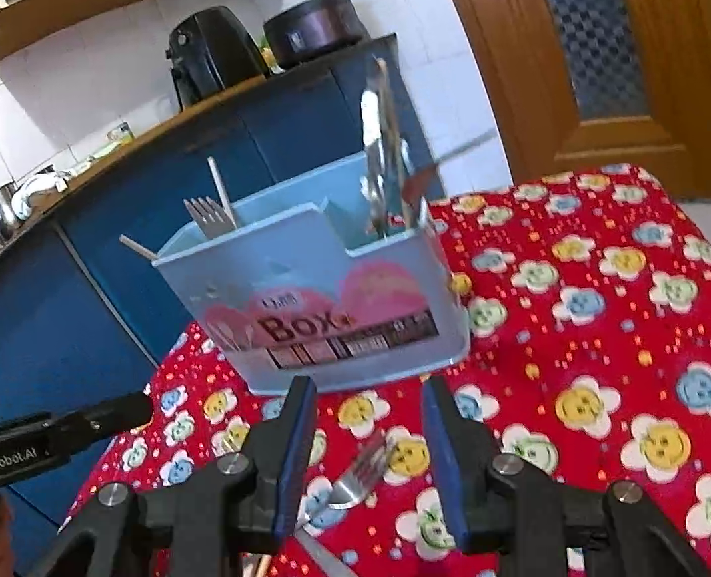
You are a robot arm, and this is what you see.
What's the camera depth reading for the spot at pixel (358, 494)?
21.7 centimetres.
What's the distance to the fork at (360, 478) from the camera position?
22.7 centimetres.
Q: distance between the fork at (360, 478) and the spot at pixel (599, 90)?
135.7 centimetres.
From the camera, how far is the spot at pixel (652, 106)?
95.7 centimetres.
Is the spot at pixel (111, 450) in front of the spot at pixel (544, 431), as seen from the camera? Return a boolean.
False
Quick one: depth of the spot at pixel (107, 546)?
4.9 centimetres.
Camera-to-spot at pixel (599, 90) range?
103.6 centimetres.
